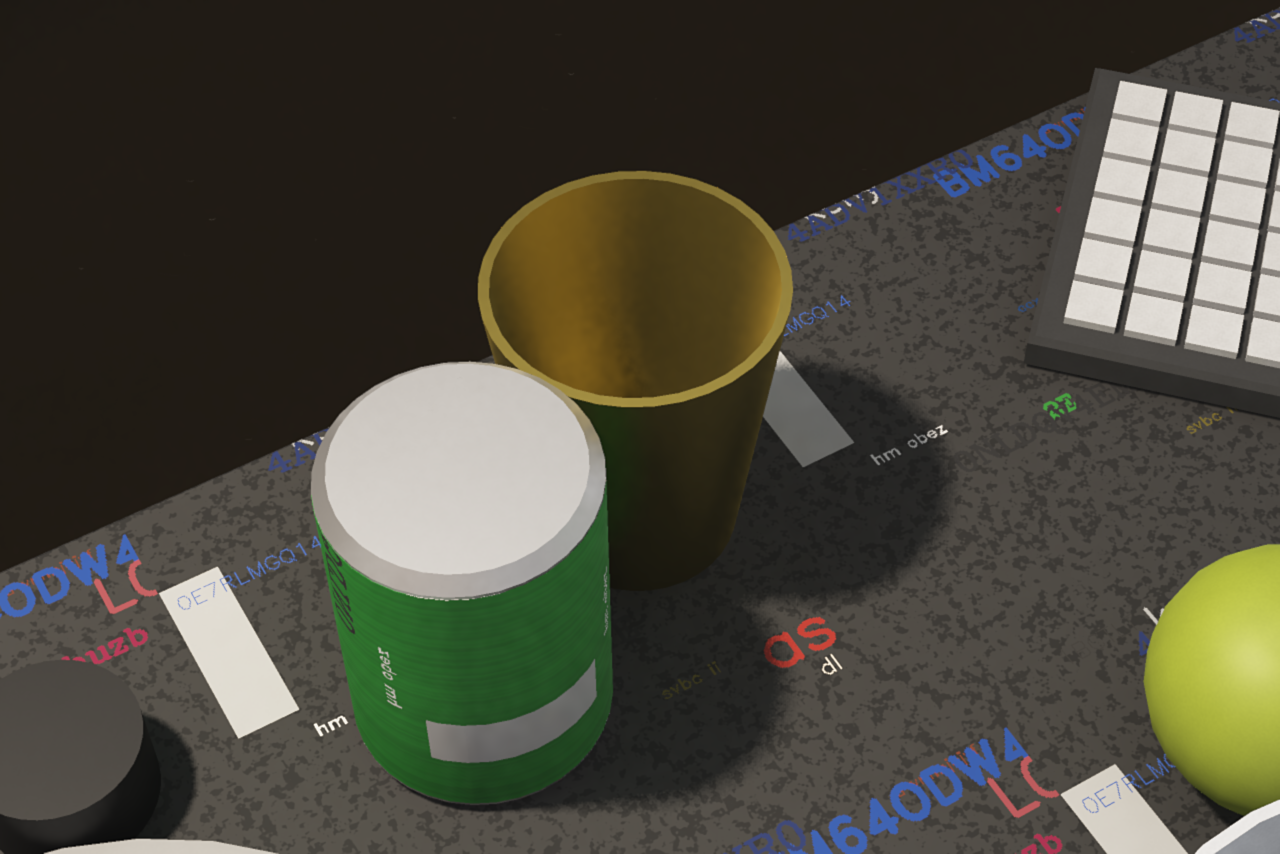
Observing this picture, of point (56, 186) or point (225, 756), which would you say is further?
point (56, 186)

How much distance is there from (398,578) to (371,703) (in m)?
0.071

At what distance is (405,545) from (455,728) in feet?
0.220

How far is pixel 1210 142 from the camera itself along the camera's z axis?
780 mm

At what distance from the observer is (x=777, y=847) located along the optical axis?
0.638m

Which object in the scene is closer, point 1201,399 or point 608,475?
point 608,475

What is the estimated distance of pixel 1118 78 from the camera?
80.4cm

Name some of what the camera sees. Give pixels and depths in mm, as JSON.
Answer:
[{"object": "cup", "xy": [648, 329], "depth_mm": 692}]

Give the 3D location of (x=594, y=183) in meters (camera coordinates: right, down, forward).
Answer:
(-0.013, -0.068, 0.651)

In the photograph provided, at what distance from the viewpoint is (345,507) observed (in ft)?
1.883

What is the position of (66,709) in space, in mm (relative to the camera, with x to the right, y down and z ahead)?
(-156, 77, 633)

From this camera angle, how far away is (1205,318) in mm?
732

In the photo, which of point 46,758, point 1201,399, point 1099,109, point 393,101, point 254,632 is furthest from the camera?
point 393,101

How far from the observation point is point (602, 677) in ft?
2.085

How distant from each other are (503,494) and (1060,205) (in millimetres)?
289

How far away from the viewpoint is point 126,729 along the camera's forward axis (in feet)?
2.064

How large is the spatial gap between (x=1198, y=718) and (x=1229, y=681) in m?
0.014

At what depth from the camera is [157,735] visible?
0.661m
